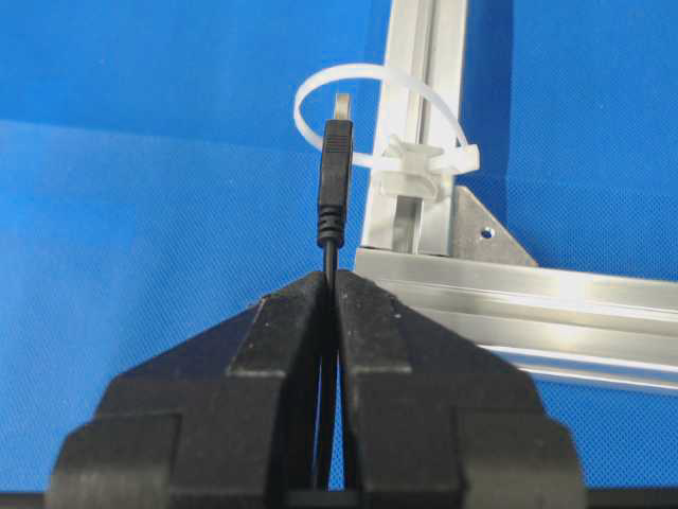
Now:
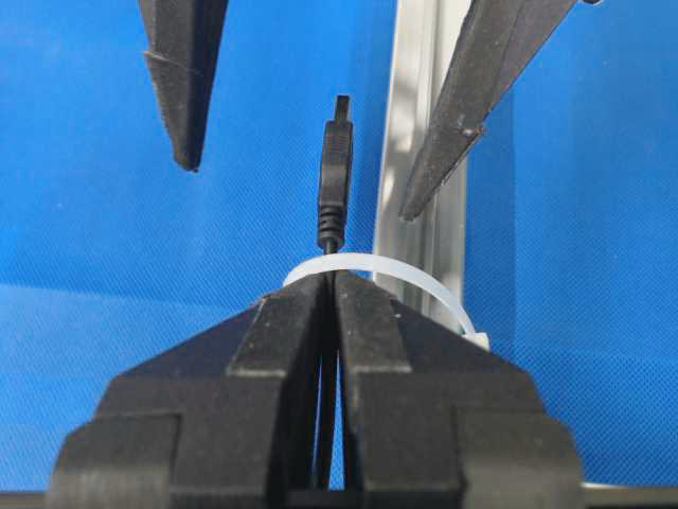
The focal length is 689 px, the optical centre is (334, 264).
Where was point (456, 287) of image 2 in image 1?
[453, 115]
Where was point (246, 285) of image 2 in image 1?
[268, 129]
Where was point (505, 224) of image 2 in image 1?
[502, 78]
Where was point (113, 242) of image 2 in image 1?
[150, 92]
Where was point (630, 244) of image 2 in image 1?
[616, 95]
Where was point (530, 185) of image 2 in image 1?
[526, 45]
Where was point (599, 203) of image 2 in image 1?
[589, 60]
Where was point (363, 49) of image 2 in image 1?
out of view
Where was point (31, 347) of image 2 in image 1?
[79, 178]
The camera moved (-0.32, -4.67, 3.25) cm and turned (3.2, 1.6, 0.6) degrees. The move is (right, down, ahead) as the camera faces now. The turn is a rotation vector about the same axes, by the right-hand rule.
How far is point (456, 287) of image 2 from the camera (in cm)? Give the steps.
Same point in image 1: (453, 115)
Lens distortion: small
Without the rotation = (453, 115) rotated by (-3.2, -1.6, -0.6) degrees = (431, 154)
Shift in y = 154 - 287 = -133 px
Pixels from centre = 154 - 264 = -110 px
Depth = (focal length * move down - pixels from centre * move ahead) / shift = (689 * (-4.67) - (-110) * 3.25) / (-133) = (-3217.63 - (-357.5)) / (-133) = -2860.13 / (-133) = 21.5 cm
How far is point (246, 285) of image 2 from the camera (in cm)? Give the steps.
Same point in image 1: (268, 129)
Lens distortion: small
Without the rotation = (268, 129) rotated by (-3.2, -1.6, -0.6) degrees = (248, 169)
Shift in y = 169 - 285 = -116 px
Pixels from centre = 169 - 264 = -95 px
Depth = (focal length * move down - pixels from centre * move ahead) / shift = (689 * (-4.67) - (-95) * 3.25) / (-116) = (-3217.63 - (-308.75)) / (-116) = -2908.88 / (-116) = 25.1 cm
